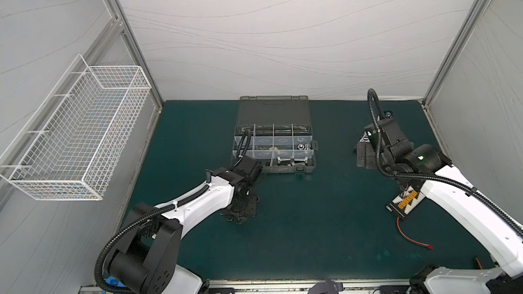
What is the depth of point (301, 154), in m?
1.04
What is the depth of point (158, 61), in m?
1.10
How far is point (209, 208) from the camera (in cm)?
56.3
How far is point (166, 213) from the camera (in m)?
0.47
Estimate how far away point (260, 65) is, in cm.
112.6
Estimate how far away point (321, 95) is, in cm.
124.9
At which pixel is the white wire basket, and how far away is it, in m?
(71, 149), 0.695 m
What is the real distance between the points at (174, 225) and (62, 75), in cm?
51.3
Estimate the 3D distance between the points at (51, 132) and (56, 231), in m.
0.25
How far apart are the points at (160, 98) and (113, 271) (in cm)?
92.0
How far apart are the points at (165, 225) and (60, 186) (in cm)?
28.2
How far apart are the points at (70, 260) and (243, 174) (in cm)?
50.7
